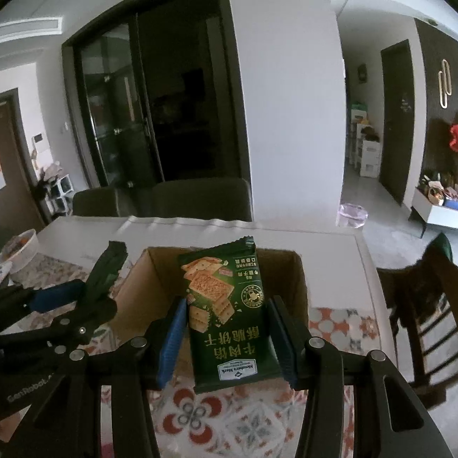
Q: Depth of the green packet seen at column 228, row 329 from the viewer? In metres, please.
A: 0.103
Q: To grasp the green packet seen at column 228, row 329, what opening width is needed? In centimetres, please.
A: 4.0
